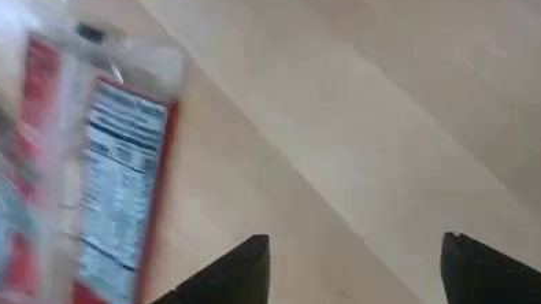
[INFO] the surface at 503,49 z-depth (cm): 11
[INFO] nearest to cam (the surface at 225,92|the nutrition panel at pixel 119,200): surface at 225,92
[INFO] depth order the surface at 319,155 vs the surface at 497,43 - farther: surface at 319,155
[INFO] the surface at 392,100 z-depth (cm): 13
